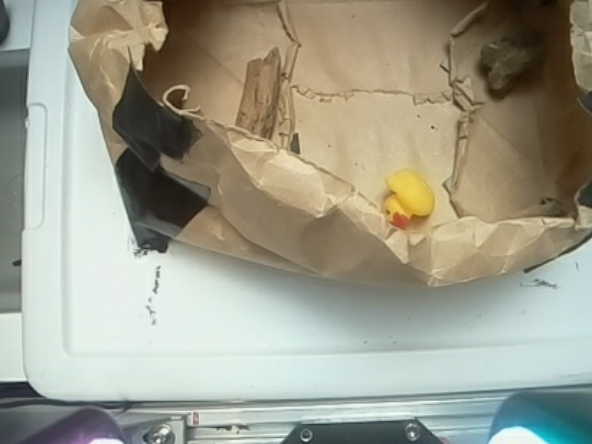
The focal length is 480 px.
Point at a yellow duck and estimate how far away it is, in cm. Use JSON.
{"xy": [411, 201], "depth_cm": 28.6}
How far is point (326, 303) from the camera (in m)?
0.294
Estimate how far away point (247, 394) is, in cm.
29.0
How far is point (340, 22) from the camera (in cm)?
31.2
